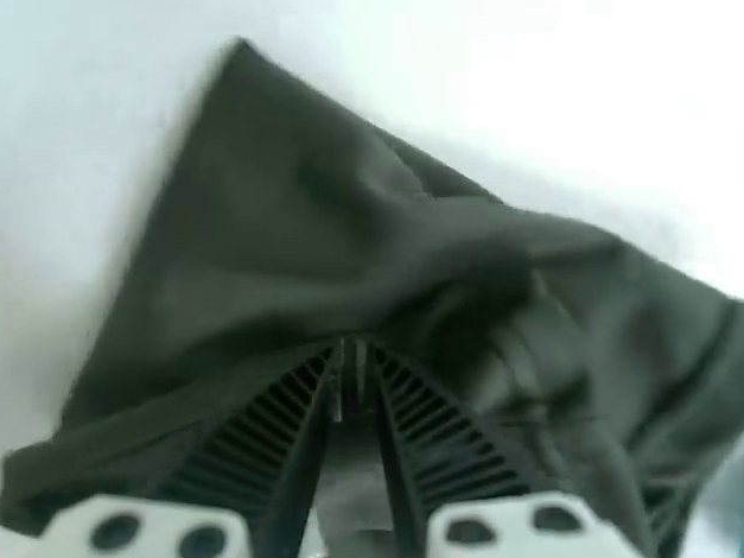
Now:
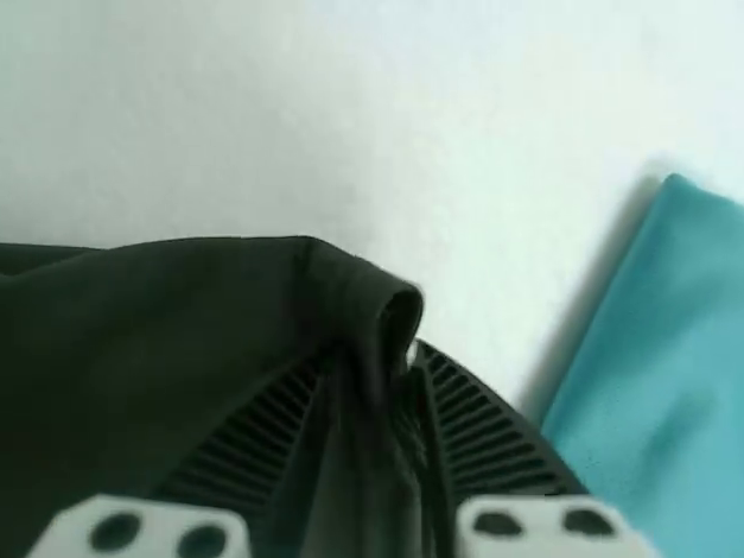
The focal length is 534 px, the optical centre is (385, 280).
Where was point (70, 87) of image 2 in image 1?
out of view
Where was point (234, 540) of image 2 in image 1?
on the gripper
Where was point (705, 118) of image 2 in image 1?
out of view
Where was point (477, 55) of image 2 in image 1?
out of view
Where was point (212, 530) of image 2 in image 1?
on the gripper
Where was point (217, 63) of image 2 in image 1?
out of view
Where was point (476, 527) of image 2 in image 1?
on the gripper
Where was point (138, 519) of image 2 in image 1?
on the gripper
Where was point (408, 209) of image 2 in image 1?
out of view
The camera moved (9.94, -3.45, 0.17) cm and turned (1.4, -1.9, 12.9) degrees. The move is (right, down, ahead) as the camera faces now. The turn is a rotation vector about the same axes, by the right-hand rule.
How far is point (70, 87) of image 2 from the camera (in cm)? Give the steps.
Match in image 1: out of view, so can't triangulate
Depth ≈ 13.9 cm
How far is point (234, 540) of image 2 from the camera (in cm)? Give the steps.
Match in image 1: it moves with the camera, so can't triangulate
Depth ≈ 7.0 cm
